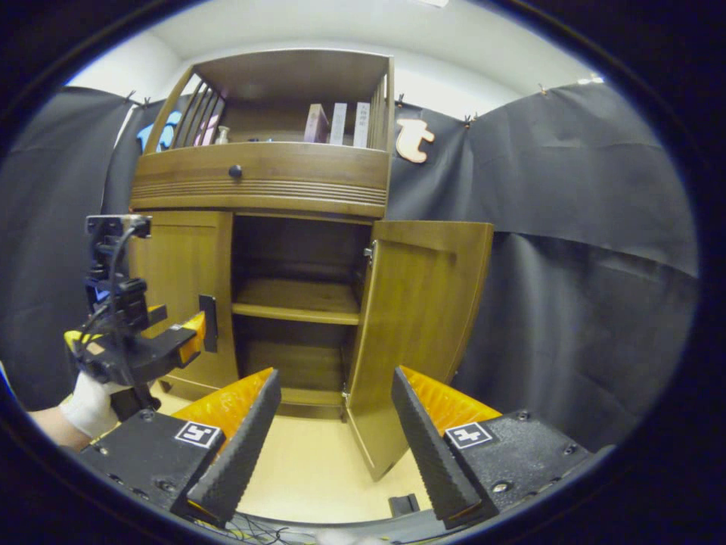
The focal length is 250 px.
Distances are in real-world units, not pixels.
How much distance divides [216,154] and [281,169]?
0.154 meters

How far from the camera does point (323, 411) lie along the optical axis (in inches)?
24.34

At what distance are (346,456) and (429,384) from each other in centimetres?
55.7

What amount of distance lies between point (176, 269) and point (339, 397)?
1.834 ft

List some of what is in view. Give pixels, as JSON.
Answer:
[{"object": "handle", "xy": [208, 323]}]

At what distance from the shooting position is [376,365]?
0.395 m

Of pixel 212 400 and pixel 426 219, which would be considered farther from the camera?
pixel 426 219

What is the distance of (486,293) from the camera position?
3.100ft

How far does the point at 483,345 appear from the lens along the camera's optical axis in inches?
35.37

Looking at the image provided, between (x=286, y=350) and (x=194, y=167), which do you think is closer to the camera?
(x=194, y=167)

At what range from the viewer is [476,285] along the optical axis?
0.635 feet

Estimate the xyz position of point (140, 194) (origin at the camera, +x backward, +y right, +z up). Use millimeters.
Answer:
(-341, -494, 209)

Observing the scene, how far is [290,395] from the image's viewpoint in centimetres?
55.9

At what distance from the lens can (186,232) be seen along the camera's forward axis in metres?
0.394

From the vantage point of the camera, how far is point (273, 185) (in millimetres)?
404

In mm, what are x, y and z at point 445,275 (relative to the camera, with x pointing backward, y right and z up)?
(-239, 86, -3)

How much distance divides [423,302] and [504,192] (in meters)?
0.849

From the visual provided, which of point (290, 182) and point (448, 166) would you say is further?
point (448, 166)
